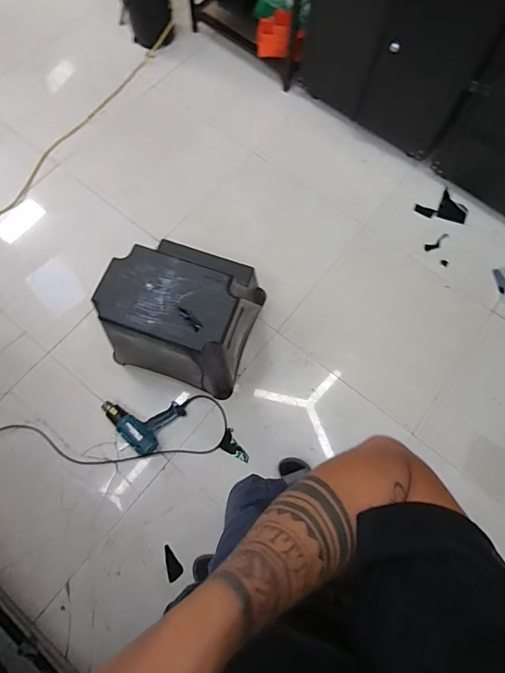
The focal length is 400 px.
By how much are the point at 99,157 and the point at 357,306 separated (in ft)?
4.365

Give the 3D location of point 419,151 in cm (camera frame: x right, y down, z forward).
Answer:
(70.1, -78.0, 169.7)

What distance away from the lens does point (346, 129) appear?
6.292 ft

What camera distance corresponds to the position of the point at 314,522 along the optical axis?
8.99 inches

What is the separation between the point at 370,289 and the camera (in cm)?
160.9

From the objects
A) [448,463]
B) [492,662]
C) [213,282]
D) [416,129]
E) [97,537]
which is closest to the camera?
[492,662]

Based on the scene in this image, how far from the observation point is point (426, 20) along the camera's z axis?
1313 mm

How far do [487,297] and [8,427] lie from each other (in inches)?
71.90

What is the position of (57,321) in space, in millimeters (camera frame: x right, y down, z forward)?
(-720, -56, 1488)

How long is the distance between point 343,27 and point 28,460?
1.905 metres

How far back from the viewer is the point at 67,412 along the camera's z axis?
1413 mm

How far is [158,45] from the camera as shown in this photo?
2002 millimetres

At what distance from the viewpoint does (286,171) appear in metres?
1.873

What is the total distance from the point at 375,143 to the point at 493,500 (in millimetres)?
1572

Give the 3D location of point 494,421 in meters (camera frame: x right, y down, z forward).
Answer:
(0.862, 0.301, 1.434)

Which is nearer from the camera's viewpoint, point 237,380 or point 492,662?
point 492,662

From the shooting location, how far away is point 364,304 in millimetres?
1588

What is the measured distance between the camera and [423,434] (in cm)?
142.5

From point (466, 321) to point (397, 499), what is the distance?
1457 millimetres

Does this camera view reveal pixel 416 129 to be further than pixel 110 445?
Yes

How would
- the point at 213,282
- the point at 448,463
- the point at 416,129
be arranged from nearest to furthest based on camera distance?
1. the point at 213,282
2. the point at 448,463
3. the point at 416,129

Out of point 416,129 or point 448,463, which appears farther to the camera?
point 416,129

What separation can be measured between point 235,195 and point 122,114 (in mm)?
647
